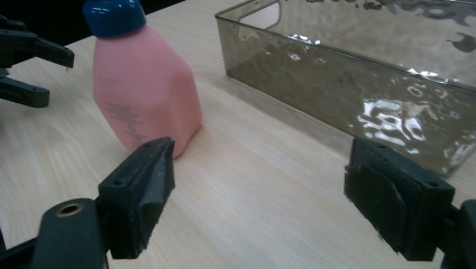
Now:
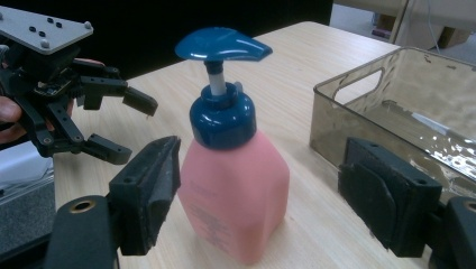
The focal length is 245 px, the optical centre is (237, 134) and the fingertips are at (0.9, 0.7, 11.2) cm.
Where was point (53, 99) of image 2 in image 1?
out of view
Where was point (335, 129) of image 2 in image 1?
[247, 55]
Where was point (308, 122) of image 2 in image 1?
[221, 57]
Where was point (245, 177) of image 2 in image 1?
[142, 61]
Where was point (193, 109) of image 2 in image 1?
[86, 6]
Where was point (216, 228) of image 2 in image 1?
[132, 121]
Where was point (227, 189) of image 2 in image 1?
[128, 74]
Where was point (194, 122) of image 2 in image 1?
[88, 16]
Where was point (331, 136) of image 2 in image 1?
[245, 63]
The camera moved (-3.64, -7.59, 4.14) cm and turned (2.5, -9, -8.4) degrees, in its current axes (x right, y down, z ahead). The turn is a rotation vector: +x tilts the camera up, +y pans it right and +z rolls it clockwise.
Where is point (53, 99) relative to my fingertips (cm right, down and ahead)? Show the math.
Match in image 1: out of view, so can't triangulate
Estimated depth ≈ 22.8 cm
Right of the camera ≈ -17.4 cm
Down from the camera ≈ -3.3 cm
From the fingertips = (right, down, depth) − fingertips = (-17.4, -3.3, 22.8) − (0.9, 0.7, 11.2) = (-18.3, -4.0, 11.6) cm
Between the fingers? no
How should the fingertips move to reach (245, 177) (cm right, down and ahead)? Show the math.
Match in image 1: (142, 61)
Lens distortion: small
Corrected for the turn = (142, 61) rotated by (-2.5, 9, 8.4) degrees = (195, 66)
Parallax in y = 66 − 177 = -111 px
Pixels from centre = 66 − 134 = -68 px
Depth = (focal length × move down − pixels from centre × move ahead) / parallax = (245 × (-7.59) − (-68) × 4.14) / (-111) = (-1859.55 − (-281.52)) / (-111) = -1578.03 / (-111) = 14.2 cm
Right of the camera = (x − centre x) × depth / focal length = (245 − 237) × 14.2 / 245 = 0.5 cm
Down from the camera = (y − centre y) × depth / focal length = (177 − 134) × 14.2 / 245 = 2.5 cm
From the fingertips = (right, down, depth) − fingertips = (0.5, 2.5, 14.2) − (0.9, 0.7, 11.2) = (-0.4, 1.8, 3.0) cm
Between the fingers? no
